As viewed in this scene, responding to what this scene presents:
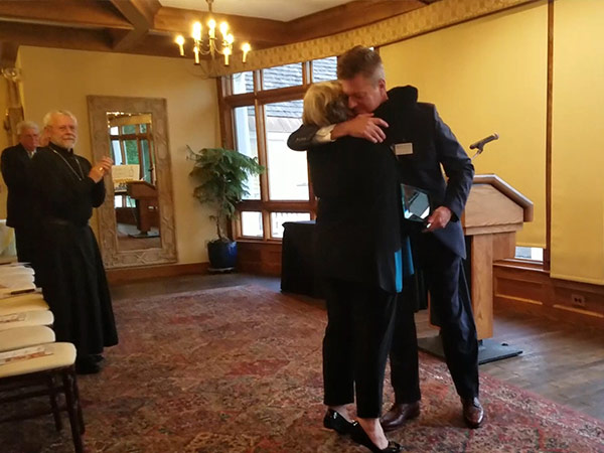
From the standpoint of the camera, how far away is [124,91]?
636 centimetres

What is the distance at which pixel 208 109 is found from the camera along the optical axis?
685 cm

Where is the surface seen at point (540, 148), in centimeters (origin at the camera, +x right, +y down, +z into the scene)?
(186, -61, 402)

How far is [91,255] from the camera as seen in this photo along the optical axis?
314 centimetres

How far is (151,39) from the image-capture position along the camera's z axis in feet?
20.8

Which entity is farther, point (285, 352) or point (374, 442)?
point (285, 352)

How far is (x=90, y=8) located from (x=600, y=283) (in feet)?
16.9

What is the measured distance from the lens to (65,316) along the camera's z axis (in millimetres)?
3016

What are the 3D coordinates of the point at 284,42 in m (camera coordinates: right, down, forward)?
(-0.21, -2.16, 6.04)

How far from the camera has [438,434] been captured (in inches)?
86.0

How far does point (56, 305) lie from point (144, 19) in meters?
3.27

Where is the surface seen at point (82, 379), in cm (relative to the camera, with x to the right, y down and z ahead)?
(-130, 90, 303)

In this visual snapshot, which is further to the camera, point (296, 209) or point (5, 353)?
point (296, 209)

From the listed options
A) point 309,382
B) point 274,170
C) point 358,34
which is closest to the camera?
point 309,382

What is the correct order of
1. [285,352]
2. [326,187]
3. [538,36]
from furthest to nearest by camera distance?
[538,36], [285,352], [326,187]

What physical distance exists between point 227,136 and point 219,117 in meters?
0.29

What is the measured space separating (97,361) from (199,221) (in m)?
3.79

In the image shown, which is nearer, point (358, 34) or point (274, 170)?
point (358, 34)

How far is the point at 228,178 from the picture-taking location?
6430mm

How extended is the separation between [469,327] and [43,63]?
5720 millimetres

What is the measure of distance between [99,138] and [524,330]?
5.10 meters

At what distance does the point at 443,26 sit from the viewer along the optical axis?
4.61 metres

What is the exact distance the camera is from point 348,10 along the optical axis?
214 inches
